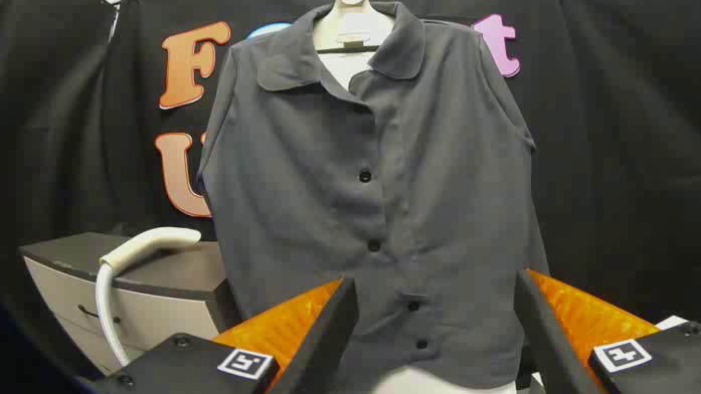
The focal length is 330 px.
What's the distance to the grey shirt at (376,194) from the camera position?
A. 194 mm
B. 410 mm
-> B. 410 mm
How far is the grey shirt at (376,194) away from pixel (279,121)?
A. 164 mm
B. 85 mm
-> A. 164 mm
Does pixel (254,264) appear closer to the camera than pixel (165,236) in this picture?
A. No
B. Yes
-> B. Yes
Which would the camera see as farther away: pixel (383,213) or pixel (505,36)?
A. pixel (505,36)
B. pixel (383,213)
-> A. pixel (505,36)
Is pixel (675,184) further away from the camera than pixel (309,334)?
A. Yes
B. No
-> A. Yes
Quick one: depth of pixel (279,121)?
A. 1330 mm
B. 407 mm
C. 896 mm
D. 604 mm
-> B. 407 mm
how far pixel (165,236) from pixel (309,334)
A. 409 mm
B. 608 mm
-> B. 608 mm
